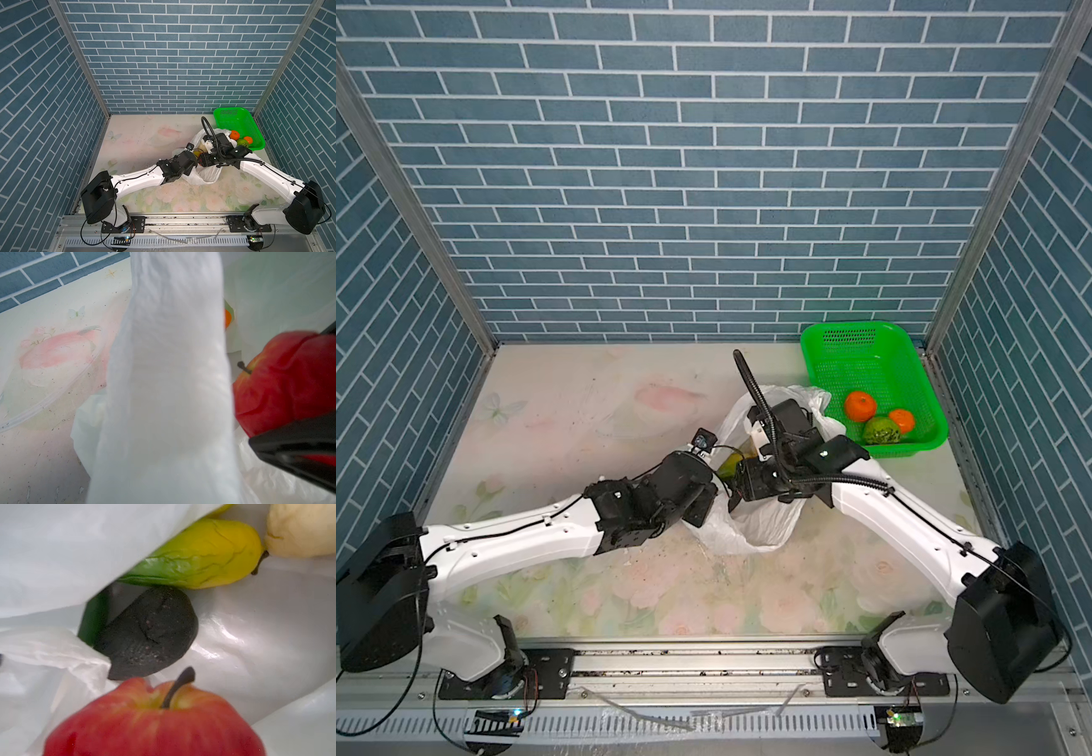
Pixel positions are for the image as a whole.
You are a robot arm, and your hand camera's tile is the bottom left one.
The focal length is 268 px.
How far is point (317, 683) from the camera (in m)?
0.20
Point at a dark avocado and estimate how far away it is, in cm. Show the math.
Pixel: (151, 638)
Edge pixels: (123, 610), (172, 664)
Apparent size = √((172 - 123)² + (664 - 610)²) = 73 px
True size ≈ 5.2 cm
Depth = focal length · true size / apparent size = 268 · 5.2 / 73 = 19.1 cm
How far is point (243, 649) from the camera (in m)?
0.22
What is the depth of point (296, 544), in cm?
16.6
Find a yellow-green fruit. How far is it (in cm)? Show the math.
Pixel: (205, 556)
Edge pixels: (138, 585), (258, 533)
Apparent size = √((258 - 138)² + (585 - 533)²) = 131 px
True size ≈ 9.2 cm
Depth = focal length · true size / apparent size = 268 · 9.2 / 131 = 18.8 cm
